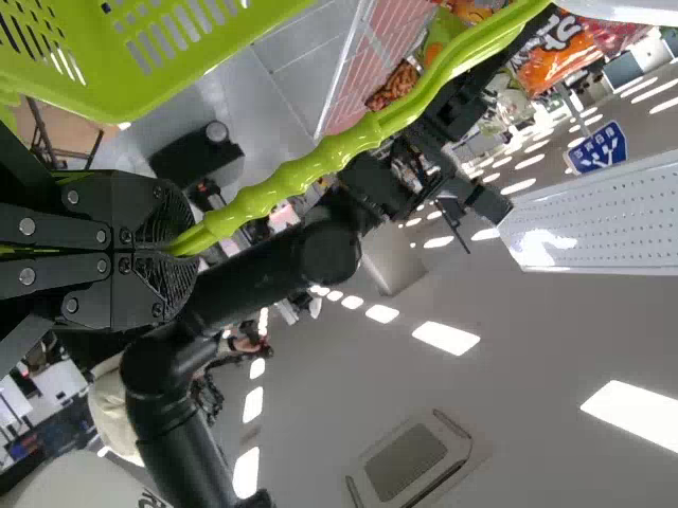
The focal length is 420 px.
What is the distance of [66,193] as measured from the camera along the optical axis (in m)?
0.137

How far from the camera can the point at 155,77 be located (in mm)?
340

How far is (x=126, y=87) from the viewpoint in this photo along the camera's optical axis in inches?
13.19

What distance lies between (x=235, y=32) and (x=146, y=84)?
3.34 inches

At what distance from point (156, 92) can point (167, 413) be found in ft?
1.180

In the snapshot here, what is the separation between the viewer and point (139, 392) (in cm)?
48.2

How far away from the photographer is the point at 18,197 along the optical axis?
5.10 inches

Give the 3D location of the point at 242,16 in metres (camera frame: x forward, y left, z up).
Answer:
(0.328, 0.076, 0.186)

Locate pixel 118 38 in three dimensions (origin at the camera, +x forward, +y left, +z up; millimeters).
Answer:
(332, 177, 171)

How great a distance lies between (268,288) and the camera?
1.562 ft

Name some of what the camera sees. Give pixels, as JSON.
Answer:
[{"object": "ceiling", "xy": [529, 360]}]

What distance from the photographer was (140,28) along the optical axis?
1.093ft

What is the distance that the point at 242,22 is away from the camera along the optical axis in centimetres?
32.9
